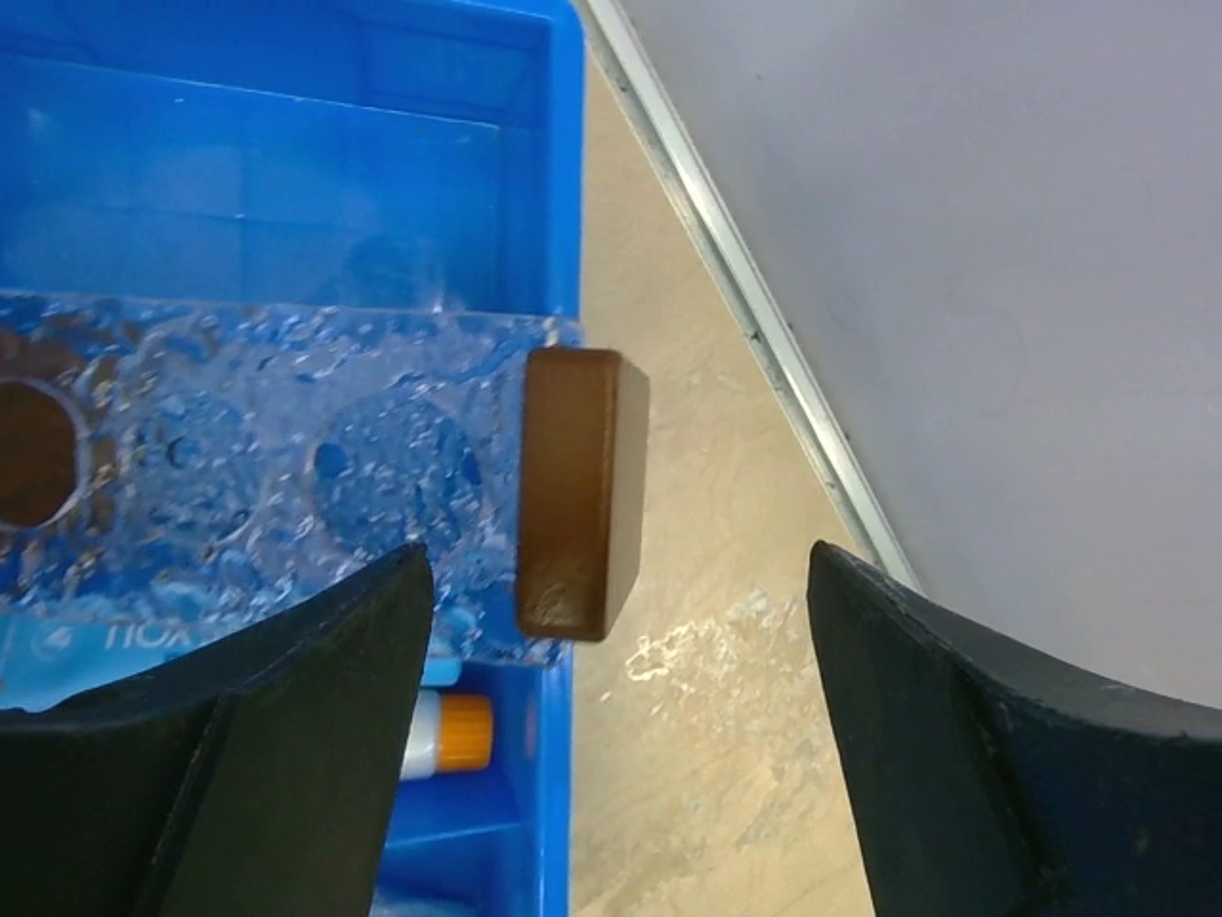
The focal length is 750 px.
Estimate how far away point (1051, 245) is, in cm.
24.1
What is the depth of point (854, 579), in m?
0.121
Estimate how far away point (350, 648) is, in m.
0.103
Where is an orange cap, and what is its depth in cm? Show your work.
Pixel: (449, 732)
Edges: (464, 696), (464, 770)
Apparent span = 770 - 696 = 74 px
True span: about 2.6 cm
Depth = focal length * true span / apparent span = 750 * 2.6 / 74 = 26.4 cm
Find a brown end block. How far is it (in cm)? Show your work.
Pixel: (579, 491)
Edges: (576, 640), (588, 348)
Apparent span = sqrt((588 - 576)^2 + (640 - 348)^2) = 292 px
True span: about 5.9 cm
Depth = focal length * true span / apparent span = 750 * 5.9 / 292 = 15.2 cm
